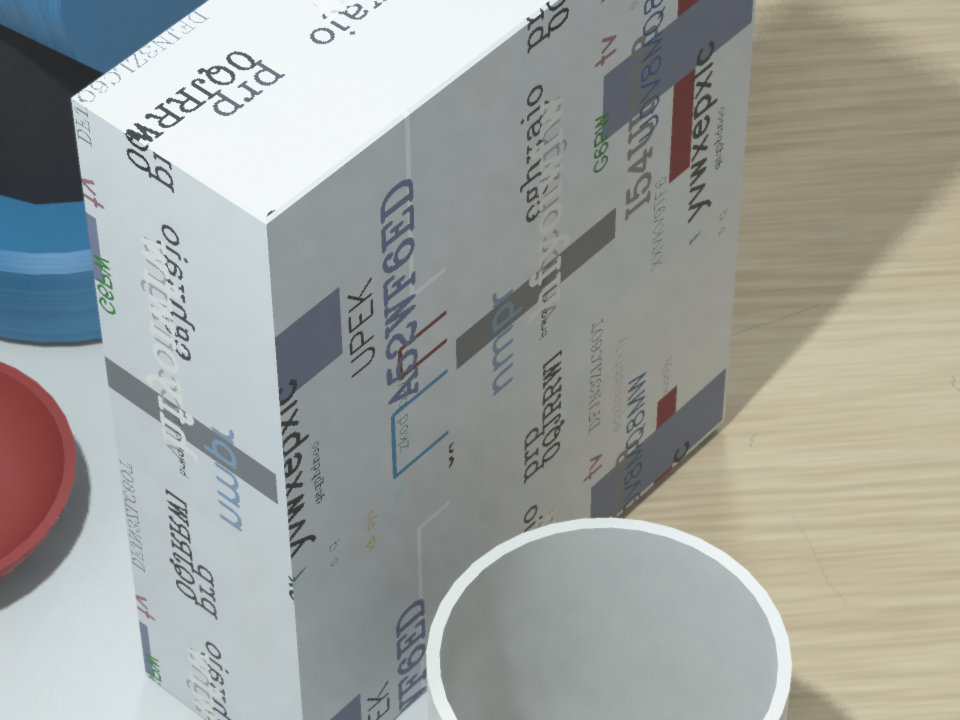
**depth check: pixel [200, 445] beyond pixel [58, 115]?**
no

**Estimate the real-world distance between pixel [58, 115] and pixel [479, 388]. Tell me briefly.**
About 6.7 in, straight-line.

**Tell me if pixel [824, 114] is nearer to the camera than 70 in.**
yes

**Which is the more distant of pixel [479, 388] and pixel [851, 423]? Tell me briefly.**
Pixel [851, 423] is the more distant one.

